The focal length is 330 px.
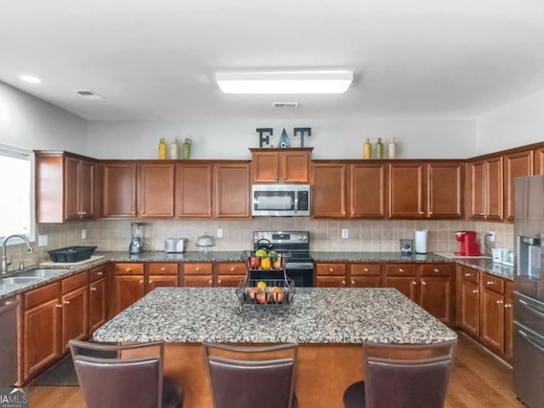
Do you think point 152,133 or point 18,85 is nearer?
point 18,85

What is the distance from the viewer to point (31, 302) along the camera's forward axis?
2710mm

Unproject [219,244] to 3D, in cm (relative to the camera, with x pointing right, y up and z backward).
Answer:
(-72, -55, -453)

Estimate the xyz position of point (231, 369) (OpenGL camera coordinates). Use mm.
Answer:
(-161, -662, -1316)

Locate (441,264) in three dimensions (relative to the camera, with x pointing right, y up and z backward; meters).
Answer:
(2.03, -0.72, -3.92)

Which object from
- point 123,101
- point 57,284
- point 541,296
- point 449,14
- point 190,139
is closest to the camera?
point 449,14

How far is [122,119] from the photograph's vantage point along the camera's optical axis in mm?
4525

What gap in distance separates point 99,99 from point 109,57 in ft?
3.95

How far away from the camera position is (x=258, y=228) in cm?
451

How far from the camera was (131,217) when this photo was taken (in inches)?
168

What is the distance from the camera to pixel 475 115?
427 centimetres

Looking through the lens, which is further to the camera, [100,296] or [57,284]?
[100,296]

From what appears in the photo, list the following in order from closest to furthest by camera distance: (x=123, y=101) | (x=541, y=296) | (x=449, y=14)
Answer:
1. (x=449, y=14)
2. (x=541, y=296)
3. (x=123, y=101)

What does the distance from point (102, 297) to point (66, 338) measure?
2.10 feet

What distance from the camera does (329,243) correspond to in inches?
177

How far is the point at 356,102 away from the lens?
12.2 ft

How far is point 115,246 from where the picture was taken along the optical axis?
4.55 meters

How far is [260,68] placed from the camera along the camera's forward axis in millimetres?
2796

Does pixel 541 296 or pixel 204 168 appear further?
pixel 204 168

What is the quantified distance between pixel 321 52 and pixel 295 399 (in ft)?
7.49

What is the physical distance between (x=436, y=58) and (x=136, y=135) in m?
3.76

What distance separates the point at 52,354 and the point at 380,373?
3.02m

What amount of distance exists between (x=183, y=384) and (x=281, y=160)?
292 cm
